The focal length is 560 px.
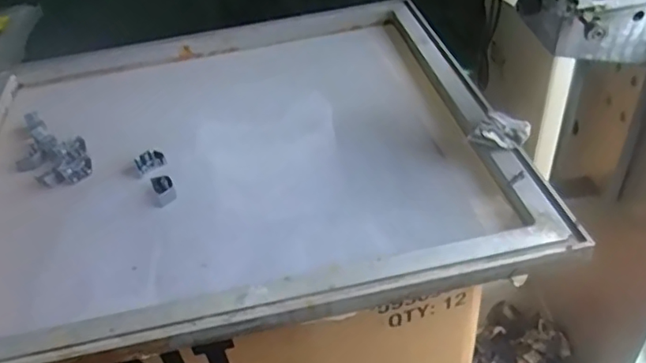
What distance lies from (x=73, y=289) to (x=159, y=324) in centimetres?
23.0

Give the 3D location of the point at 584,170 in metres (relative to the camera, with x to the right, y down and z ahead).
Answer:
(0.379, -0.015, 0.814)

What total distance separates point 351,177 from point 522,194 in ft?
0.792

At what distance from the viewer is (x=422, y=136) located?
73.9 cm

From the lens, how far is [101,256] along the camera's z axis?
68.9 cm

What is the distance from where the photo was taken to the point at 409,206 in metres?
0.722

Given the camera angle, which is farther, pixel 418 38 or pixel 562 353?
pixel 562 353

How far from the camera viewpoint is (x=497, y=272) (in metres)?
0.522

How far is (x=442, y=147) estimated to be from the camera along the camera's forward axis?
72.7cm

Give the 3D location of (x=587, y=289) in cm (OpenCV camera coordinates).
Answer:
(48.3, 19.6, 102.3)

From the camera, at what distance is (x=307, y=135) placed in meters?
0.788

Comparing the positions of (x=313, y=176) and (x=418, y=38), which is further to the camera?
(x=418, y=38)

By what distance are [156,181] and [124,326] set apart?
8.19 inches

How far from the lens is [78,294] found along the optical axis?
2.239 feet

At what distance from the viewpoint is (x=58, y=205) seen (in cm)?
70.3

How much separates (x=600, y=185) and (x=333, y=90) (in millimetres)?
403

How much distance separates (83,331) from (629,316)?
853 mm

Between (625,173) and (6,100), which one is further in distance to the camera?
(6,100)

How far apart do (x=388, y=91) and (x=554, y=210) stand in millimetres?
309

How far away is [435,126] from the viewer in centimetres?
73.7

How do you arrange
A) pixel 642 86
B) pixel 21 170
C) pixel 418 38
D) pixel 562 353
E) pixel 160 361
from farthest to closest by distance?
pixel 562 353 → pixel 418 38 → pixel 21 170 → pixel 642 86 → pixel 160 361

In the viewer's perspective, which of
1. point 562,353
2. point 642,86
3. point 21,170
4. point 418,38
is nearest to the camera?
point 642,86

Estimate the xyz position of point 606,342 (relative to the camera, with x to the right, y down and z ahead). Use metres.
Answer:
(0.488, 0.276, 0.965)
